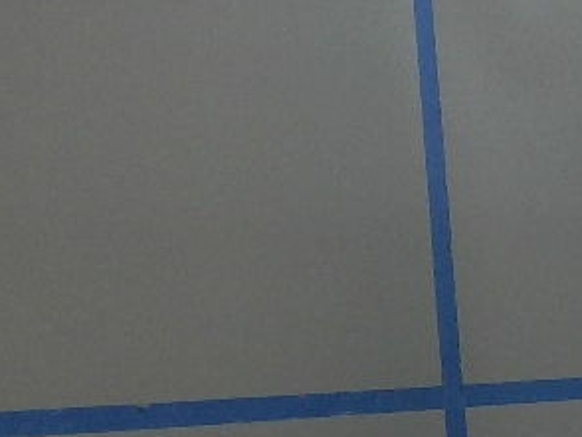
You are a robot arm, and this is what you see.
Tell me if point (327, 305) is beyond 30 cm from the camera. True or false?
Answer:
True.
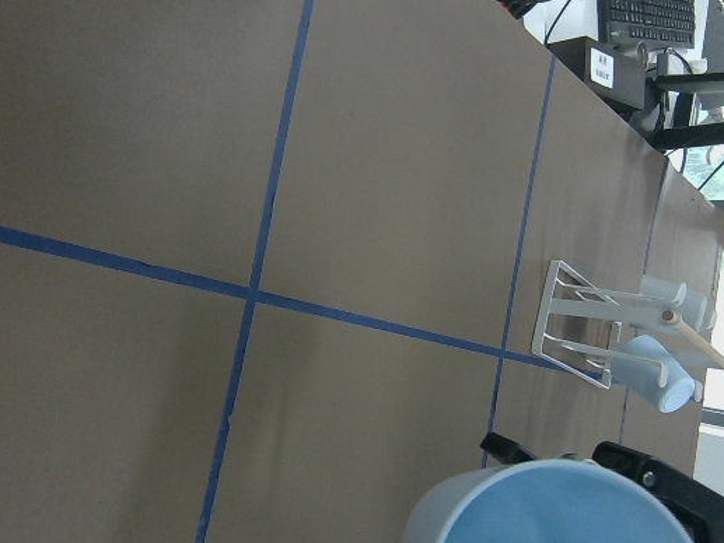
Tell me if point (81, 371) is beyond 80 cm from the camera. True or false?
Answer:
False.
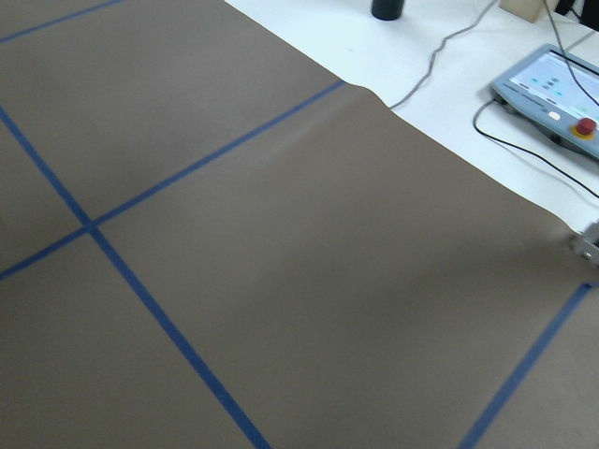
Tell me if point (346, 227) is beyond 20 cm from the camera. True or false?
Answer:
True.
